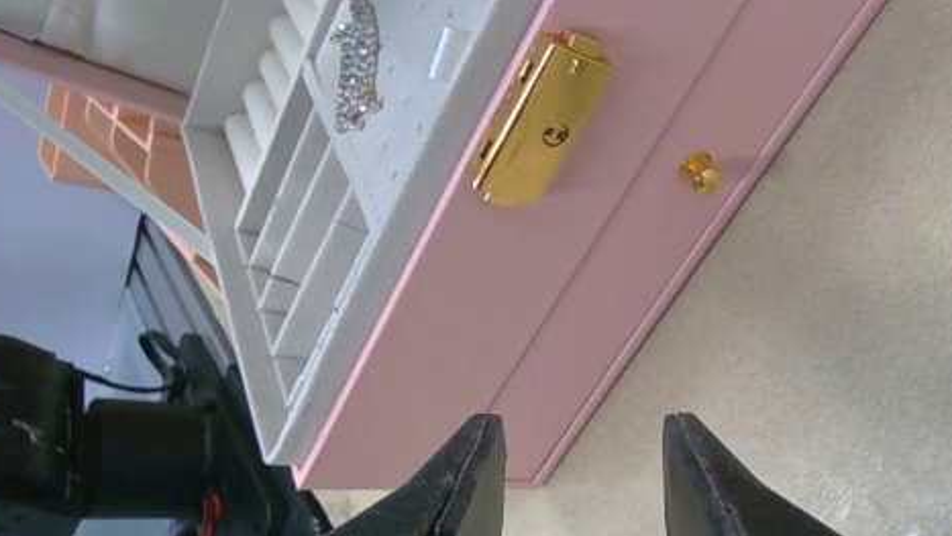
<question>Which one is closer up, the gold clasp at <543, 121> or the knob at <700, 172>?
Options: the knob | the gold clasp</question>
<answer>the gold clasp</answer>
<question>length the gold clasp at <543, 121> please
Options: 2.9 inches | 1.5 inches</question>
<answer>1.5 inches</answer>
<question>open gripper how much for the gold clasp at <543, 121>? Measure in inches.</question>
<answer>0.6 inches.</answer>
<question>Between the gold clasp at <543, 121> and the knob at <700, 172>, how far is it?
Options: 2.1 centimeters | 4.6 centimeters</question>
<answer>4.6 centimeters</answer>
